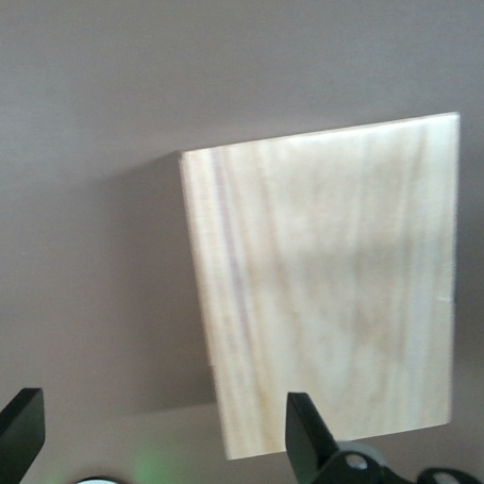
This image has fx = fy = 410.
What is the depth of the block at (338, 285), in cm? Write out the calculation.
Actual size ≈ 26.4 cm
Edges: (201, 306), (453, 269)
Size in the image = √((453 − 201)² + (306 − 269)²) = 255 px
Distance = focal length × actual size ÷ size in the image = 410 × 26.4 ÷ 255 = 42.4 cm
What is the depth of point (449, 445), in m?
0.73
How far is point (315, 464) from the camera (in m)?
0.12
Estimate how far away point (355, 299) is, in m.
0.42
